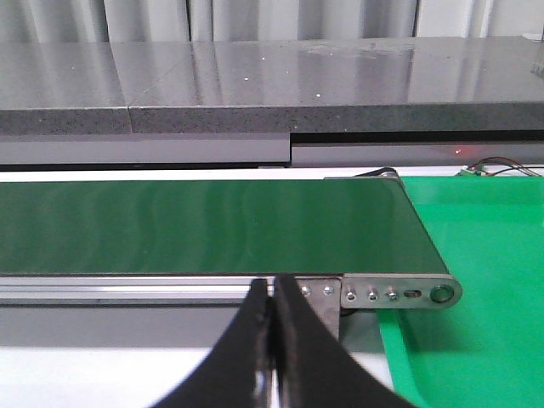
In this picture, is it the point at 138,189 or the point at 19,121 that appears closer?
the point at 138,189

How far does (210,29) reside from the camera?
1.064 meters

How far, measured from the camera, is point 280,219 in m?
0.358

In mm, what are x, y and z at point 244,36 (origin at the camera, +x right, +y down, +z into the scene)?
(-65, -410, 1090)

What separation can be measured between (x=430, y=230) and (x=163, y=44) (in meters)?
0.797

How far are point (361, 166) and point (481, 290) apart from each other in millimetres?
283

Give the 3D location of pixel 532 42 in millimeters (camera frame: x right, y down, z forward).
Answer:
(603, -346, 966)

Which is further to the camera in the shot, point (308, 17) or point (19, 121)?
point (308, 17)

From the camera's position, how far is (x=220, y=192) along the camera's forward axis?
0.403 metres

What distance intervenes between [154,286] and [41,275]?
0.080 metres

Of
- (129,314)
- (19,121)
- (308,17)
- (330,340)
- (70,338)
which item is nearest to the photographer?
(330,340)

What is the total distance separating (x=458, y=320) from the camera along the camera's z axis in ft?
1.118

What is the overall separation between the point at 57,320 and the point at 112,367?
0.264ft

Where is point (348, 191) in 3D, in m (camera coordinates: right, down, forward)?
(0.075, -0.002, 0.400)

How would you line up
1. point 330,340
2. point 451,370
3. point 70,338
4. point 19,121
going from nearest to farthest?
point 330,340 < point 451,370 < point 70,338 < point 19,121

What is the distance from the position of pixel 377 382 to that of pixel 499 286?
0.365 metres

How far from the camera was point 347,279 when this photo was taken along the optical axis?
0.948ft

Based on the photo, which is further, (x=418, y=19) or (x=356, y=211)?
(x=418, y=19)

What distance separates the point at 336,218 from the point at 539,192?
29.4 cm

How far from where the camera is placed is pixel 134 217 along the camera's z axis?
367mm

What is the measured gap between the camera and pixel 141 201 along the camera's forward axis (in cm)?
39.1

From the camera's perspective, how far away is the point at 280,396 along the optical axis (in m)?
0.092

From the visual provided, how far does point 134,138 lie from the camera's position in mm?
597
